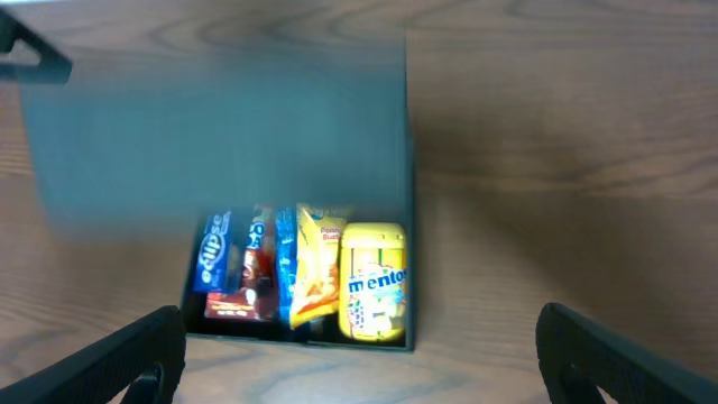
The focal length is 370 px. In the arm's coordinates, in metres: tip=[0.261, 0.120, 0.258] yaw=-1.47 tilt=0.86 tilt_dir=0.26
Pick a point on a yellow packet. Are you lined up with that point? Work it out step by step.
Yellow packet: pixel (320, 222)
Where the gripper would land if lowered straight down: (408, 355)
Offset right in the image ~ -0.068 m
Offset up in the image ~ 0.104 m
Image right, in the arm's axes = (cos(yaw), sin(yaw)) = (cos(-1.47), sin(-1.47)) = (0.101, -0.995)
Image up, in the arm's axes = (-sin(yaw), cos(yaw)) = (0.995, 0.101)
Move = offset right * image right + offset up * image up = -0.068 * (0.101, -0.995) + 0.104 * (0.995, 0.101) = (0.097, 0.078) m
Goal = tip + move = (0.261, 0.120) + (0.097, 0.078) = (0.358, 0.198) m
Distance to move = sqrt(0.097**2 + 0.078**2) = 0.124 m
Lined up (within 0.02 m)? 0.124 >= 0.02, so no
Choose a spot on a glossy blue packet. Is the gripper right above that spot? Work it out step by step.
Glossy blue packet: pixel (218, 258)
Where the gripper would land if lowered straight down: (408, 355)
Offset right in the image ~ -0.165 m
Offset up in the image ~ 0.078 m
Image right, in the arm's axes = (cos(yaw), sin(yaw)) = (cos(-1.47), sin(-1.47)) = (0.101, -0.995)
Image up, in the arm's axes = (-sin(yaw), cos(yaw)) = (0.995, 0.101)
Move = offset right * image right + offset up * image up = -0.165 * (0.101, -0.995) + 0.078 * (0.995, 0.101) = (0.061, 0.172) m
Goal = tip + move = (0.261, 0.120) + (0.061, 0.172) = (0.322, 0.292) m
Distance to move = sqrt(0.061**2 + 0.172**2) = 0.182 m
Lined up (within 0.02 m)? 0.182 >= 0.02, so no
